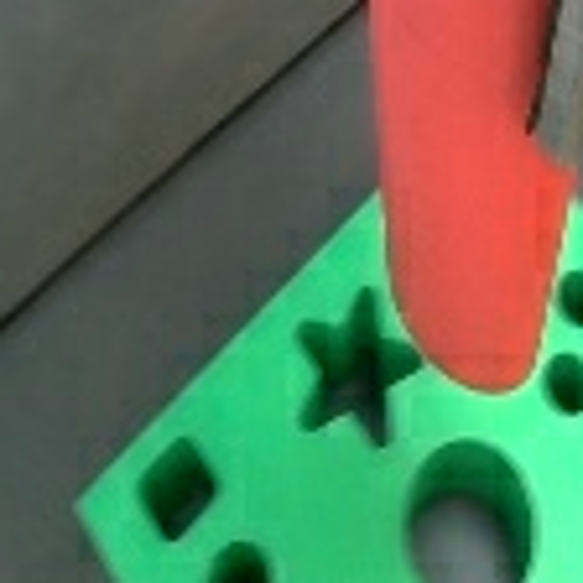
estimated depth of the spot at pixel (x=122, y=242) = 18 inches
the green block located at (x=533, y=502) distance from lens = 13 inches
